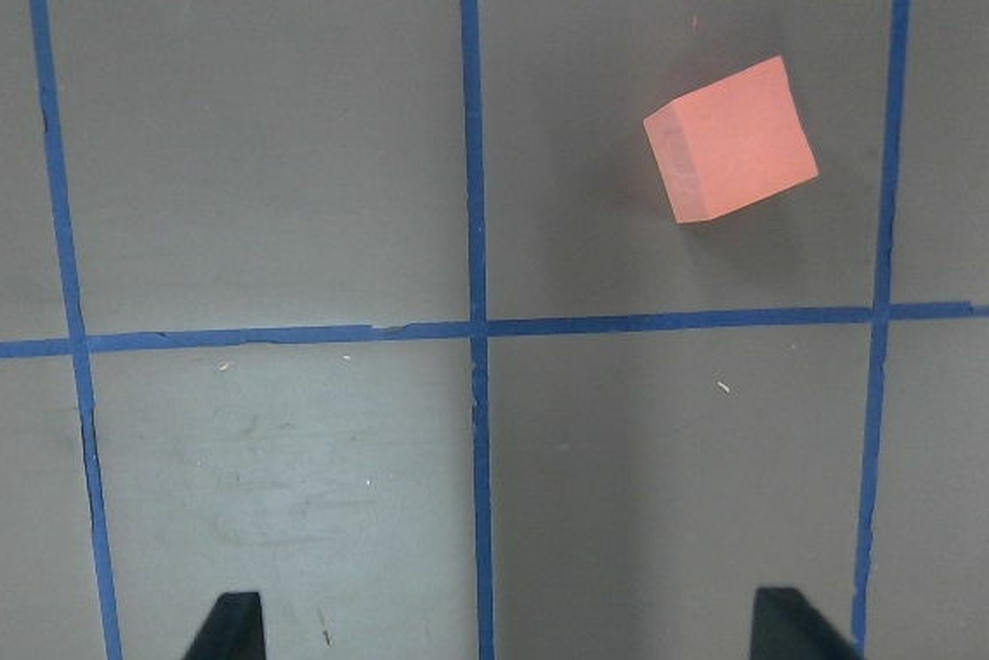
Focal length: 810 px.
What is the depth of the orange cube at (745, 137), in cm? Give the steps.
Physical size ≈ 7.5 cm
Endpoints: (660, 170), (798, 117)
Size in pixels = sqrt((798 - 660)^2 + (170 - 117)^2) = 148 px
Depth = focal length * physical size / size in pixels = 810 * 7.5 / 148 = 41.0 cm
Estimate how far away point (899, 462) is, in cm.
50.5
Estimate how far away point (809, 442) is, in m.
0.502
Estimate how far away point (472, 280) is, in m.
0.482
